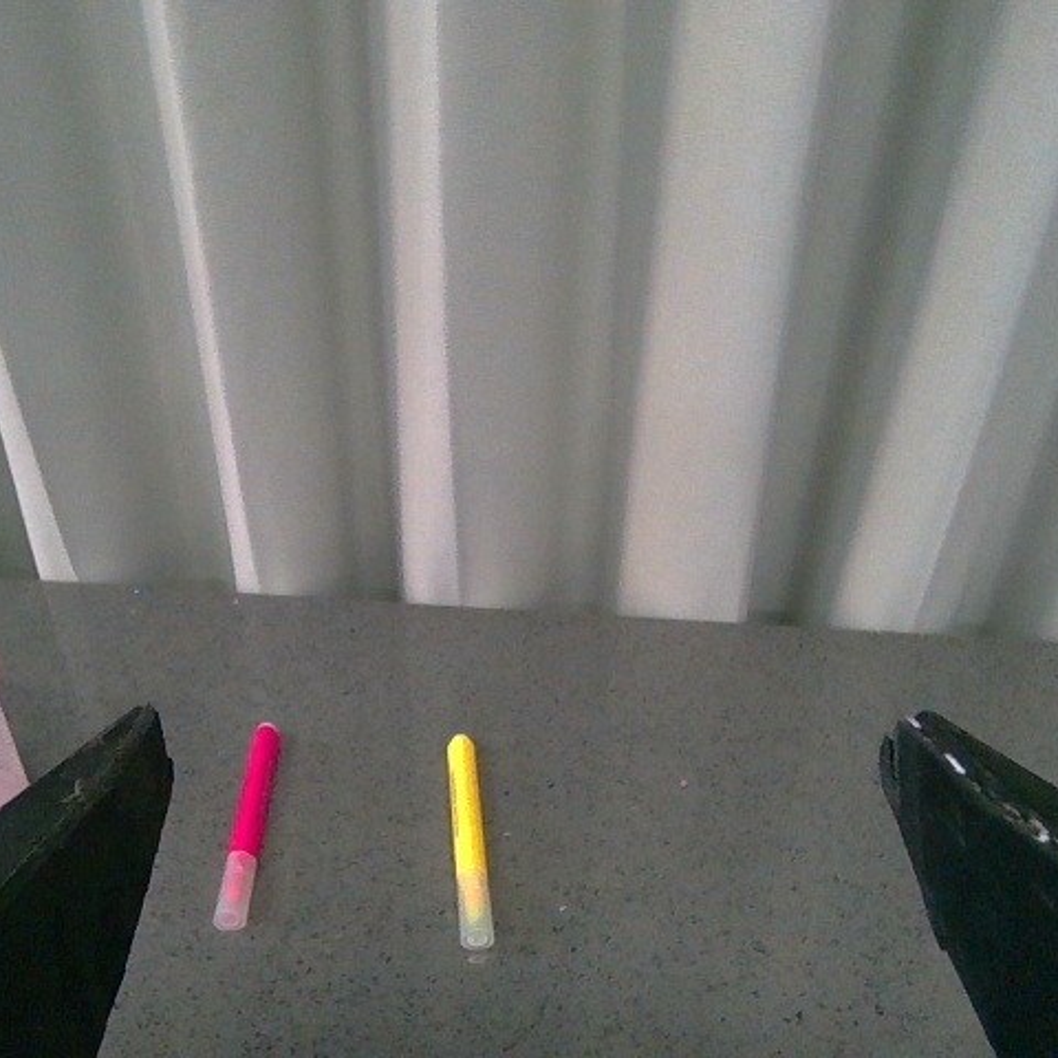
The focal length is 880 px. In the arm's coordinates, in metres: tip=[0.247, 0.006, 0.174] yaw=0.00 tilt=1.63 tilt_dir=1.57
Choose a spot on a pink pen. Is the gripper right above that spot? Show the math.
Pink pen: pixel (232, 904)
Going straight down, the gripper lands: below the picture
Offset right in the picture ~ -0.118 m
Offset up in the picture ~ 0.218 m
Picture right, in the arm's axes = (cos(yaw), sin(yaw)) = (cos(0.00), sin(0.00)) = (1.000, 0.000)
Picture up, in the arm's axes = (-sin(yaw), cos(yaw)) = (0.000, 1.000)
Move = offset right * picture right + offset up * picture up = -0.118 * (1.000, 0.000) + 0.218 * (0.000, 1.000) = (-0.118, 0.218) m
New position = tip + move = (0.247, 0.006) + (-0.118, 0.218) = (0.129, 0.224) m
Distance to move = sqrt((-0.118)**2 + 0.218**2) = 0.248 m
Lined up (within 0.02 m)? 0.248 >= 0.02, so no
